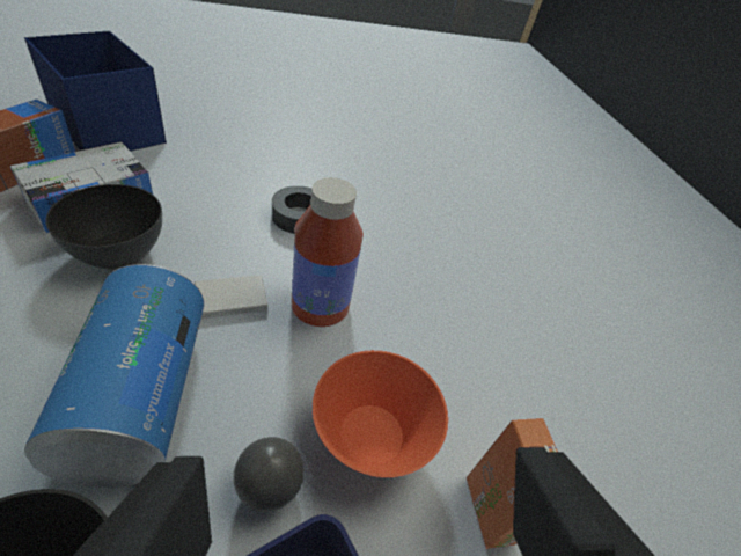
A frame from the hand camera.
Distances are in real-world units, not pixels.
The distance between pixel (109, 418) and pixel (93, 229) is 226 mm.
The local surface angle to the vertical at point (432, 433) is 28°.
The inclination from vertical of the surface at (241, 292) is 90°.
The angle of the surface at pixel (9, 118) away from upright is 90°.
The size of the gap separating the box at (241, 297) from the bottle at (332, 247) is 19 mm.
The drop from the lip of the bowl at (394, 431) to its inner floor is 37 mm.
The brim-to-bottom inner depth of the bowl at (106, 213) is 39 mm.
